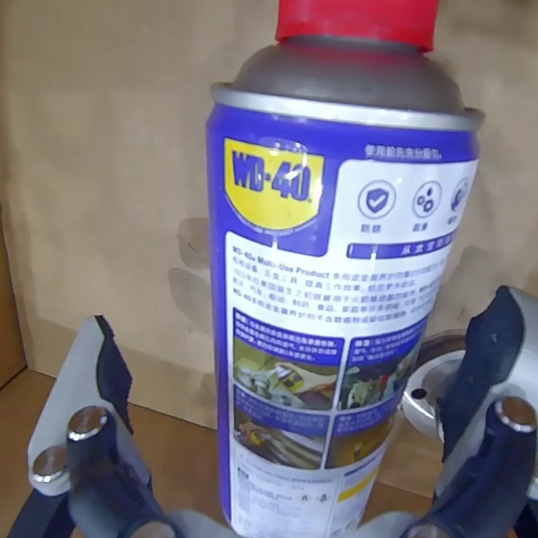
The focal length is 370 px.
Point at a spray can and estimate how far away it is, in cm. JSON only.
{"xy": [341, 148], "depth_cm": 6.1}
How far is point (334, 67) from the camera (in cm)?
6.4
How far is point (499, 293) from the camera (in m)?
0.101
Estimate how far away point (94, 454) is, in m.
0.073
